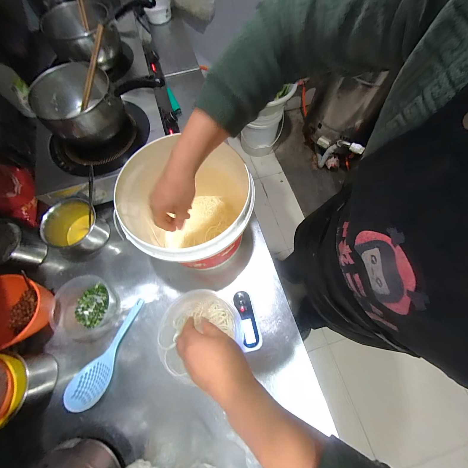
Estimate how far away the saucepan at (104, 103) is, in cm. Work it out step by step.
Edge pixels: (28, 102), (161, 84)
True size ≈ 35.1 cm
Apparent size = √((161 - 28)² + (102 - 84)²) = 134 px
Focal length ≈ 210 px
Depth = focal length · true size / apparent size = 210 · 35.1 / 134 = 55.0 cm
